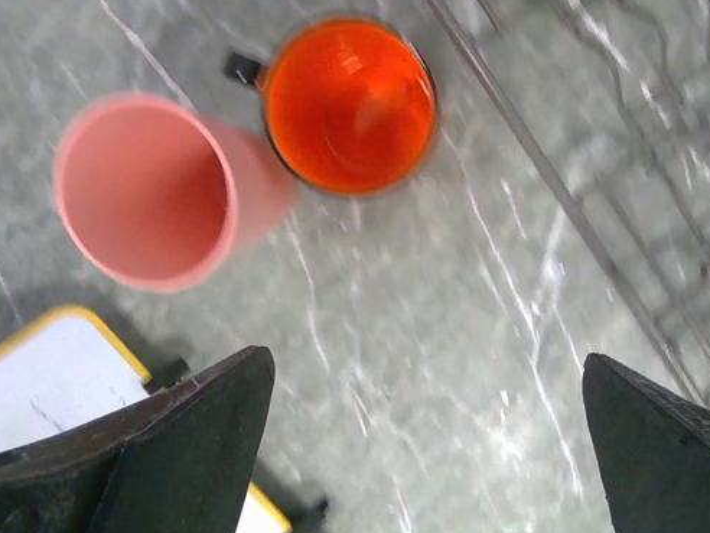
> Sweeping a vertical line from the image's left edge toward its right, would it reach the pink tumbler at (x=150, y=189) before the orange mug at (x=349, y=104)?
yes
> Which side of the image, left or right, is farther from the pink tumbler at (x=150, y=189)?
right
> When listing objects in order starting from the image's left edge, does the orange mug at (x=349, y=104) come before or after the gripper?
before
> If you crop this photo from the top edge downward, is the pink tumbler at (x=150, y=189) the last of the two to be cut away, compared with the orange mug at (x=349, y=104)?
yes
